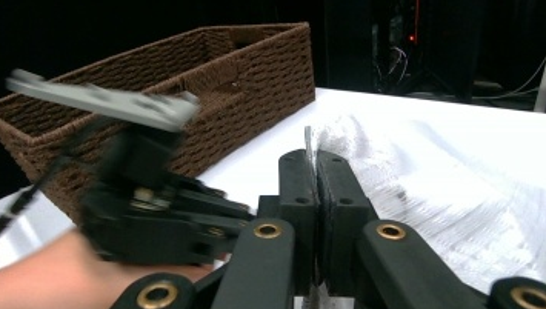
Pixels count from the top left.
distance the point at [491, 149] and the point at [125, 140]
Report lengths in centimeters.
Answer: Looks like 34.0cm.
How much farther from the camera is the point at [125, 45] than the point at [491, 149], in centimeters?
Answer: I'd say 76.5cm.
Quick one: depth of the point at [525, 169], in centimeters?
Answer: 29.9cm, roughly.
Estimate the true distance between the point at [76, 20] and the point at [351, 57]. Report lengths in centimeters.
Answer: Looks like 112.7cm.
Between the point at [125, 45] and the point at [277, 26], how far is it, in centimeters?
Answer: About 77.3cm.
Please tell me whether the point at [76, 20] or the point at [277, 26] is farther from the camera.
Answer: Farther: the point at [76, 20]
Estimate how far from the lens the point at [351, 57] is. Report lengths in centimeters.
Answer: 159.9cm from the camera.
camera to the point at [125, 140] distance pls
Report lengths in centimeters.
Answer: The camera is 17.7cm from the point at [125, 140].
